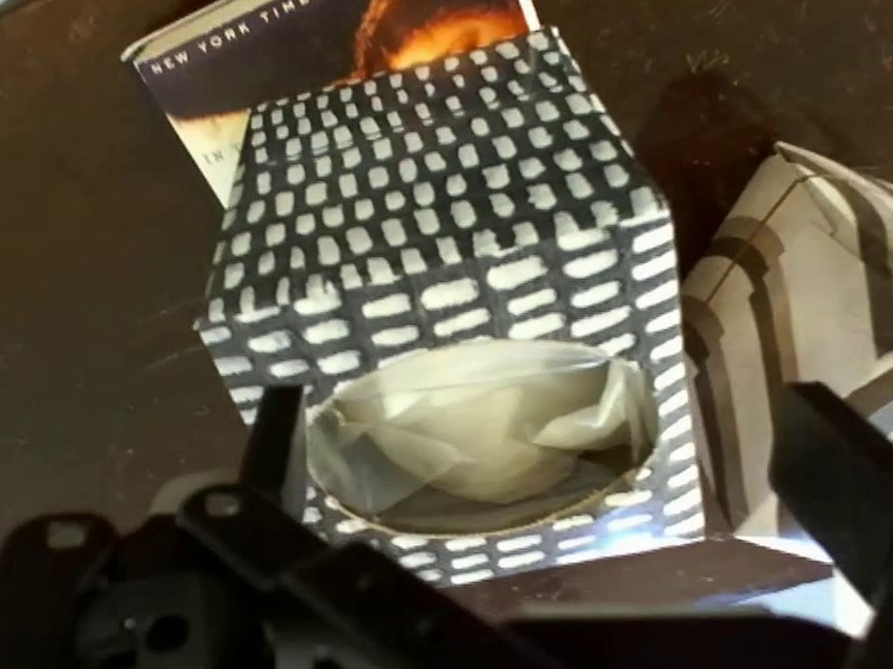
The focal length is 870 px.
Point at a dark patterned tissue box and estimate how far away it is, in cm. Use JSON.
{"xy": [447, 217], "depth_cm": 20.7}
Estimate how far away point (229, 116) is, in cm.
31.4
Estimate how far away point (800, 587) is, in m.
0.555
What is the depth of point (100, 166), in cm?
38.0
